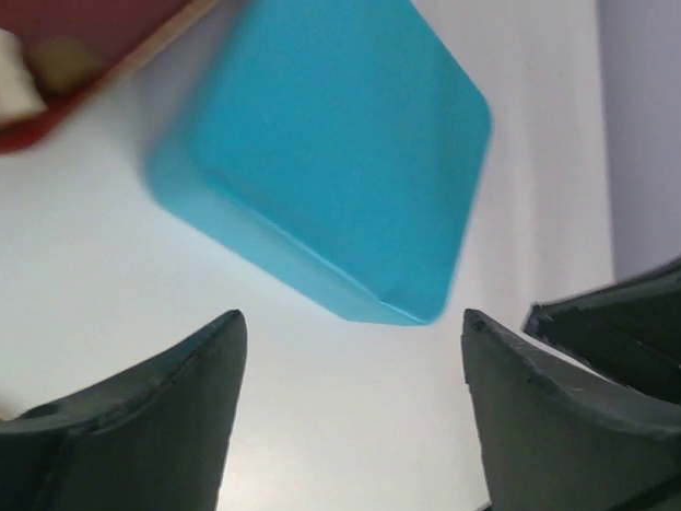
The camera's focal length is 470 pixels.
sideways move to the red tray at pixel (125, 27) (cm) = left by 11.6
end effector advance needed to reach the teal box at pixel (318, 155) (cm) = 11.4
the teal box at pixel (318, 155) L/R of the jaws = left
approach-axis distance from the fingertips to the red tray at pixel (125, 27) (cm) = 16.3
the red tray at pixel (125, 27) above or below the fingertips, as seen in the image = above
